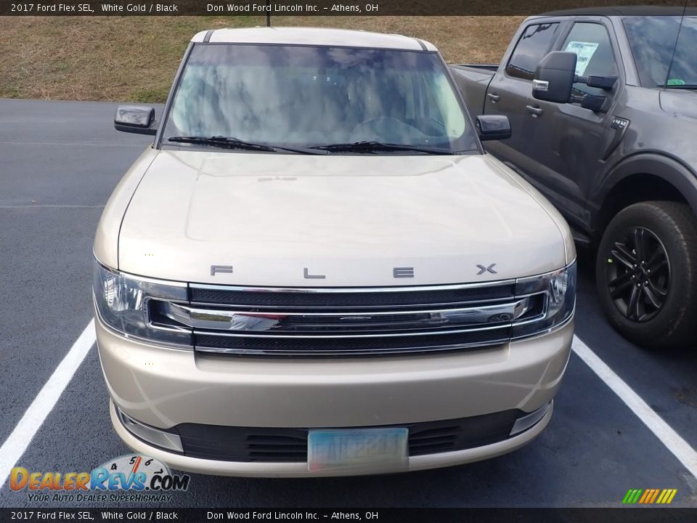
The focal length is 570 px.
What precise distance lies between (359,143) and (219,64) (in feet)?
3.21

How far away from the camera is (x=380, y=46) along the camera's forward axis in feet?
11.5

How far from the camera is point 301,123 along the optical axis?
3.07m

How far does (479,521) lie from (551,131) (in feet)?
11.0

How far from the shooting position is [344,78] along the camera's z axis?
329 centimetres

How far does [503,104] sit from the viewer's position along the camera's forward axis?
5578 millimetres

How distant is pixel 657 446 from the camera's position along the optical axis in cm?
283

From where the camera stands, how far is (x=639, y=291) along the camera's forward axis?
142 inches

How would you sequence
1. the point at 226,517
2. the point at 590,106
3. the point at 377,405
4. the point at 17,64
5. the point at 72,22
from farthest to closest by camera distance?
the point at 72,22
the point at 17,64
the point at 590,106
the point at 226,517
the point at 377,405

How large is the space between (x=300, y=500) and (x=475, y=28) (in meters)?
27.3

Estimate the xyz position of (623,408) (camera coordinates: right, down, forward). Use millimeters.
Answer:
(1494, 799, 3119)

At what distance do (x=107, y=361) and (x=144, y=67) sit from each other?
2119 centimetres

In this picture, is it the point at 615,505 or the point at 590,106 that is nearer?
the point at 615,505

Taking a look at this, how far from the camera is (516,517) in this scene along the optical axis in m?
2.37

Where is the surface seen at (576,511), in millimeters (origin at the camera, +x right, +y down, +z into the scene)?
(959, 1048, 2410)

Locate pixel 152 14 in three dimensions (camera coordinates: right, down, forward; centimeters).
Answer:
(-893, -1124, 2609)

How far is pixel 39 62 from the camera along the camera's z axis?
66.6 ft

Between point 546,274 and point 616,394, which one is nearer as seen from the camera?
point 546,274

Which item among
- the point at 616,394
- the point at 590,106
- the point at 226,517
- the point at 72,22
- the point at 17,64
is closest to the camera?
the point at 226,517

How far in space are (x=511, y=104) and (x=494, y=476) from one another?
3.83 m

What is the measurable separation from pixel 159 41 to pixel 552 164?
2199 cm

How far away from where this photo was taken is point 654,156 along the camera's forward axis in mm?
3451
